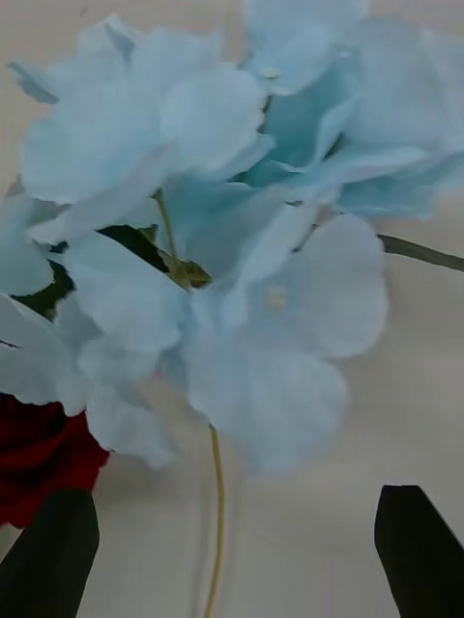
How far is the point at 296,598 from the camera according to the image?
0.638 ft

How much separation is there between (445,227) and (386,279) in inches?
1.33

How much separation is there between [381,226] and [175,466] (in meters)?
0.153

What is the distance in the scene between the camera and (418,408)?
0.582ft

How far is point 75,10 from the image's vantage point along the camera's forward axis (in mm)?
173

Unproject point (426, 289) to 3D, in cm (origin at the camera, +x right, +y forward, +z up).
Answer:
(9.0, 17.1, 1.0)

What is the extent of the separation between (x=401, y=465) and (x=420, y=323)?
0.069 m

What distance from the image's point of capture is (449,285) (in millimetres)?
170

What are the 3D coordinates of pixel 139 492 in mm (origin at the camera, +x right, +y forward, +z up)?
(-45, 197, -95)

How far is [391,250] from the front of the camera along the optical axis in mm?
170

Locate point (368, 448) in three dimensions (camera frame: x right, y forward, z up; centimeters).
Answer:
(6.8, 18.2, -6.7)

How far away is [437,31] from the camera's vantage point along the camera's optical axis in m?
0.159

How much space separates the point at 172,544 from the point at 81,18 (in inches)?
10.31

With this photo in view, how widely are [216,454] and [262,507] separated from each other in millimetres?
36

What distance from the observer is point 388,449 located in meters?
0.181

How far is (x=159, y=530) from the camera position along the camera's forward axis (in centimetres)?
19.8

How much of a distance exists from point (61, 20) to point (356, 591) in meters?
0.312

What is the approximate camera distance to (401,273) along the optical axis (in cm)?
17.1
